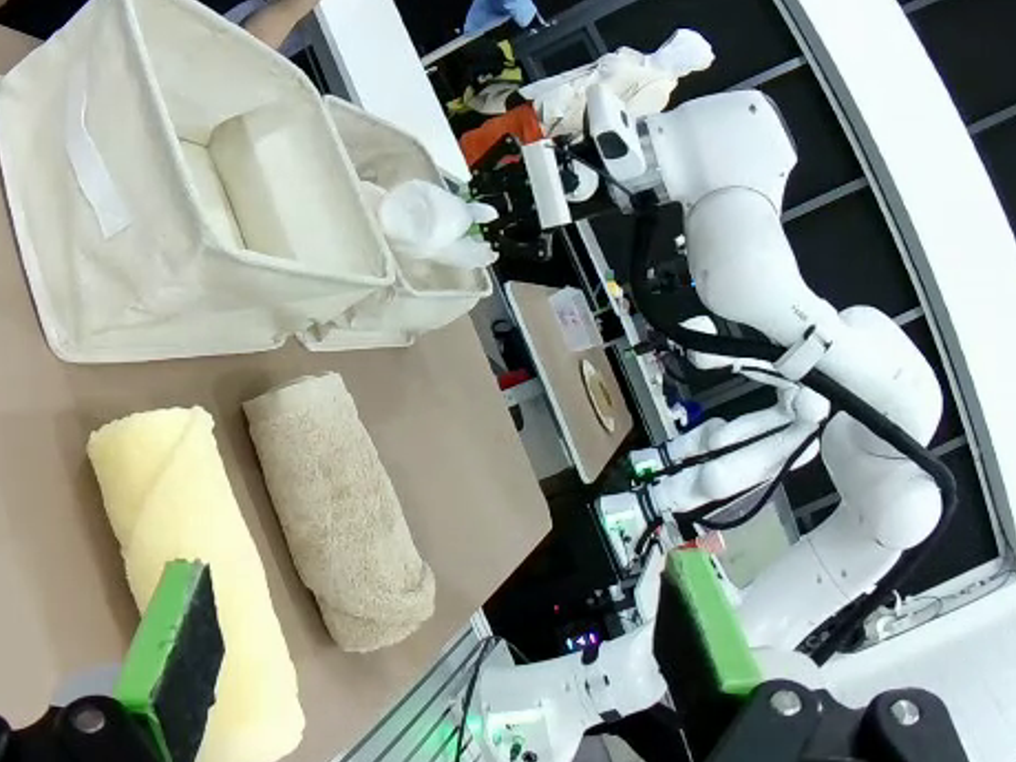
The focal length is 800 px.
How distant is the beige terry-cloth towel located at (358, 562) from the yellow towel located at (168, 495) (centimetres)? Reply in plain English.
Just about 18.4 cm.
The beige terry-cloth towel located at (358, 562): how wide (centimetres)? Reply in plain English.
Probably around 8.8 cm.
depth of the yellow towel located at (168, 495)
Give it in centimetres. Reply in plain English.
The depth is 41.7 cm.
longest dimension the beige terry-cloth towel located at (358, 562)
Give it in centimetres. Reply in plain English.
Looks like 20.6 cm.
